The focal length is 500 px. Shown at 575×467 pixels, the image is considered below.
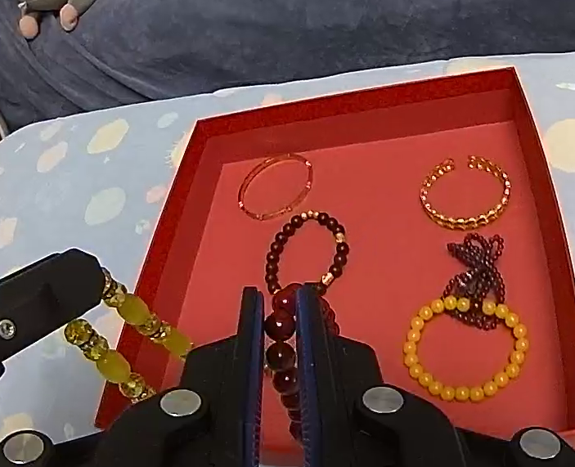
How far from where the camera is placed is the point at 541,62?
0.37m

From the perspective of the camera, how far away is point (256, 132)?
0.38m

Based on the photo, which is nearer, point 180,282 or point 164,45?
point 180,282

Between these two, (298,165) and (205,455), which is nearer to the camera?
(205,455)

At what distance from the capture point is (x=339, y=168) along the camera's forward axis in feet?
1.21

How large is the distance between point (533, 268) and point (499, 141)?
10.6 centimetres

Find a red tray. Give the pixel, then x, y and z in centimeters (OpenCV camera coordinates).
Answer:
(558, 251), at (13.7, 1.2, 23.1)

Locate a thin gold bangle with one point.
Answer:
(276, 186)

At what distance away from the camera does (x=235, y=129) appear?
1.253 feet

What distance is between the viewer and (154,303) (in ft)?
1.02

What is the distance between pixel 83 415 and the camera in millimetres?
308

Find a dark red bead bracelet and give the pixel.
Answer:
[282,348]

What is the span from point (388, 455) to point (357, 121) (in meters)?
0.31

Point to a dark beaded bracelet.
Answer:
[307,250]

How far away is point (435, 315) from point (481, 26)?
2.056 feet

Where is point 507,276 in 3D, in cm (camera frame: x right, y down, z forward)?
(12.5, 2.6, 27.0)

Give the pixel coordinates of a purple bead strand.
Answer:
[477,276]

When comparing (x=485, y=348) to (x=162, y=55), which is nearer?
(x=485, y=348)

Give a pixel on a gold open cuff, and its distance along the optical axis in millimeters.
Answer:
[466,190], 317 millimeters

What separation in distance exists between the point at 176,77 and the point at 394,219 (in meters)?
0.74

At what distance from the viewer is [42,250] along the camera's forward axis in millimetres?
434

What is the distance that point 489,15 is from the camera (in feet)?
2.30

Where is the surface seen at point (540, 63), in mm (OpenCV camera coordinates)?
(211, -136, 365)
